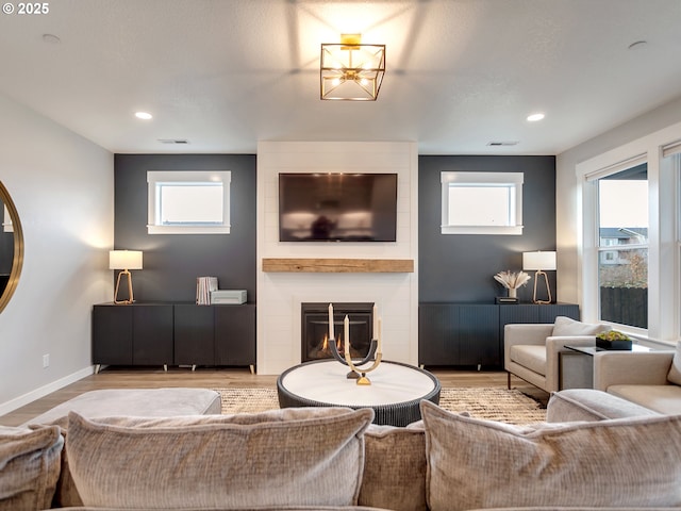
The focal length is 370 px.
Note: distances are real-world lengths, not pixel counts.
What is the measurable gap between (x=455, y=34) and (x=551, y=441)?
7.26 ft

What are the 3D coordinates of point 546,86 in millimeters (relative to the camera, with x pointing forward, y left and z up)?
(2828, -1555, 1273)

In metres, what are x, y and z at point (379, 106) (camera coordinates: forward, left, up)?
(3.23, -0.33, 1.28)

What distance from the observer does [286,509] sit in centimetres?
69

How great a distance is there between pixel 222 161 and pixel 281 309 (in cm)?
200

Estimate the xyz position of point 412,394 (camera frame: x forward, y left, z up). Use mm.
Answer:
(2127, -408, -789)

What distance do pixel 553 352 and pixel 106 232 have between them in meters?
4.84

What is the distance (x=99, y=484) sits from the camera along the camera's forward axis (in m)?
0.70

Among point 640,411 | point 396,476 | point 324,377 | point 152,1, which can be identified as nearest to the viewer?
point 396,476

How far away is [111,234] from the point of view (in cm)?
458

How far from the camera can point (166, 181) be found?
4645 millimetres

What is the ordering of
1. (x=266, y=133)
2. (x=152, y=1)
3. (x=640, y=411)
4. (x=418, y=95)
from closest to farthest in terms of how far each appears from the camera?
1. (x=640, y=411)
2. (x=152, y=1)
3. (x=418, y=95)
4. (x=266, y=133)

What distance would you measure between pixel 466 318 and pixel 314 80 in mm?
2923

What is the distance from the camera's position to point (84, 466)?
708 millimetres

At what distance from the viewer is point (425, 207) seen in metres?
4.66

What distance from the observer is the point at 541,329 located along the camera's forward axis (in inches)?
144

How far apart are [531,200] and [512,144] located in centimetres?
85

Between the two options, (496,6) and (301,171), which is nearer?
(496,6)

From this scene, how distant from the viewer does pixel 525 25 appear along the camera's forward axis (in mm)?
2104

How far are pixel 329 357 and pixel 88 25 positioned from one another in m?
3.37

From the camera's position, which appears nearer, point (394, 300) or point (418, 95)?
point (418, 95)

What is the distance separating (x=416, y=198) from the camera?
422 cm
